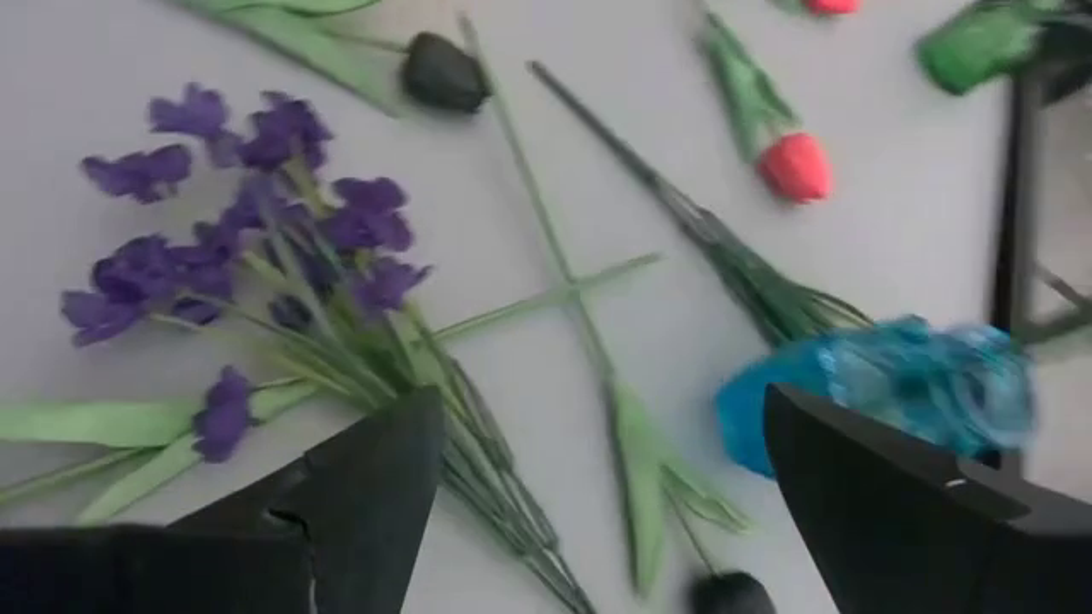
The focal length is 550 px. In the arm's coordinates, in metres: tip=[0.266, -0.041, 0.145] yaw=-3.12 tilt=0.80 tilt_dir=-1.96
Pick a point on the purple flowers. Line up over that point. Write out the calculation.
Purple flowers: at (256, 239)
Going straight down, the gripper lands at: (443, 461)
Error right in the image: about -0.084 m
Error up in the image: about 0.078 m
Image right, in the arm's axes = (cos(yaw), sin(yaw)) = (cos(-3.12), sin(-3.12)) = (-1.000, -0.022)
Image up, in the arm's axes = (-sin(yaw), cos(yaw)) = (0.022, -1.000)
Move = error right * image right + error up * image up = -0.084 * (-1.000, -0.022) + 0.078 * (0.022, -1.000) = (0.086, -0.076) m
Target = tip + move = (0.266, -0.041) + (0.086, -0.076) = (0.352, -0.117) m
Distance to move = sqrt(0.086^2 + (-0.076)^2) = 0.115 m
Already lined up (within 0.02 m)? 0.115 >= 0.02, so no
